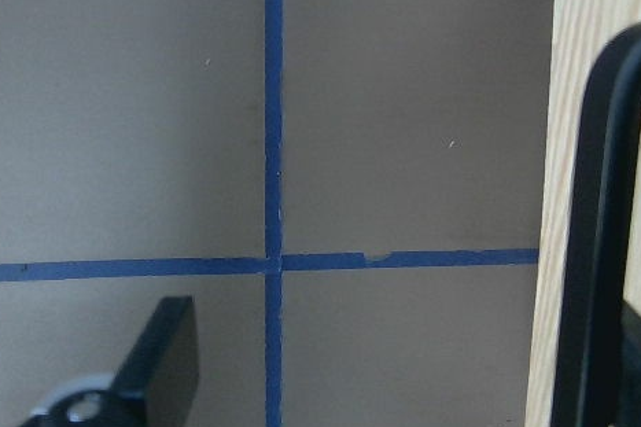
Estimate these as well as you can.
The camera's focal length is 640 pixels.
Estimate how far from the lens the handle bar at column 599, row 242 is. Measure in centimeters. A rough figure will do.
12 cm
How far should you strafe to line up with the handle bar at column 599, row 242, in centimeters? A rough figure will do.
4 cm right
